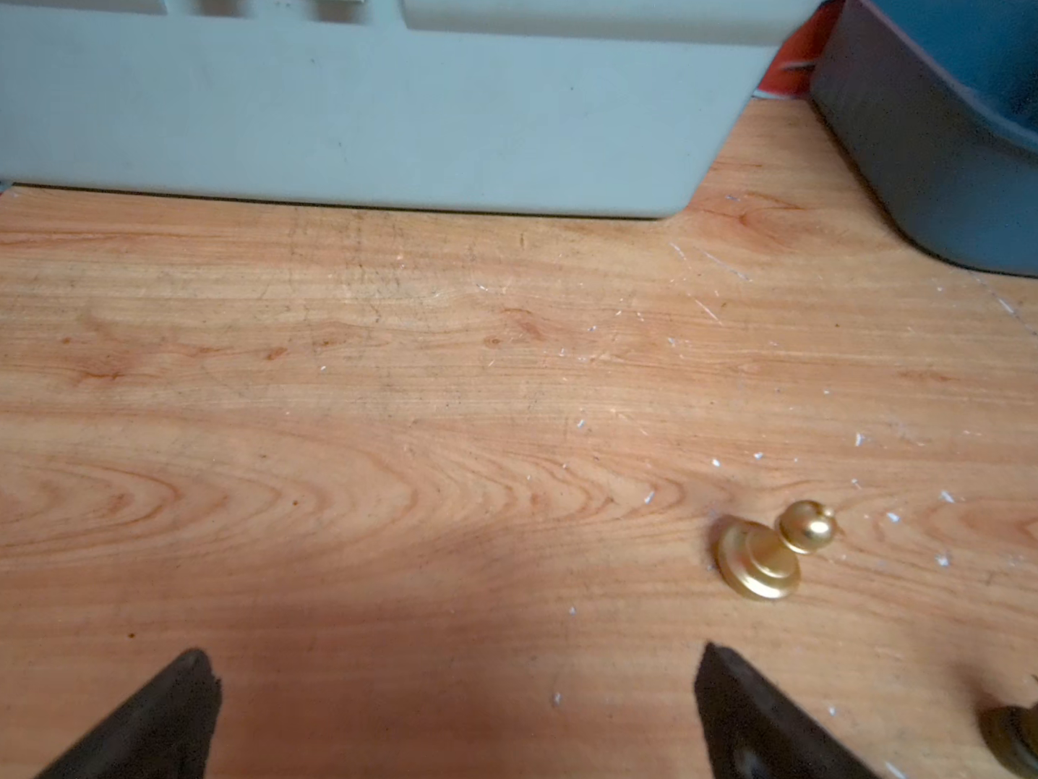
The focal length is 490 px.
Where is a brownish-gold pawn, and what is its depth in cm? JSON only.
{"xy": [759, 552], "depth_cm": 15.4}
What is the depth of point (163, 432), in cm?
18.6
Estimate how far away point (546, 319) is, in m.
0.226
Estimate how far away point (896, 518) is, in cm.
17.6
